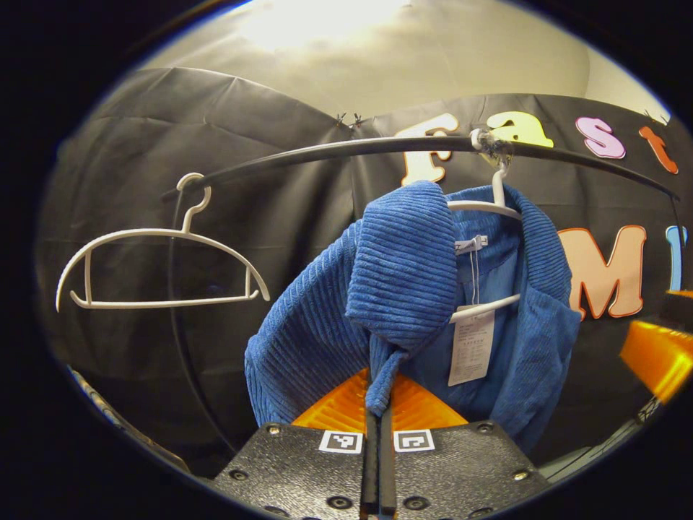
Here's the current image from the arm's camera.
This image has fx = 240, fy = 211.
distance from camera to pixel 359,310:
99mm
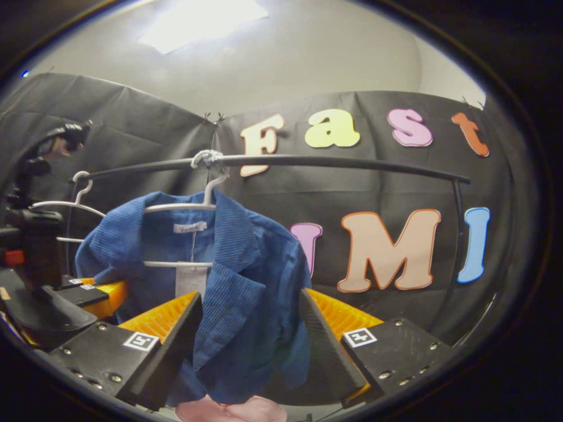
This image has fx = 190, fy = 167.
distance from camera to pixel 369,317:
83mm
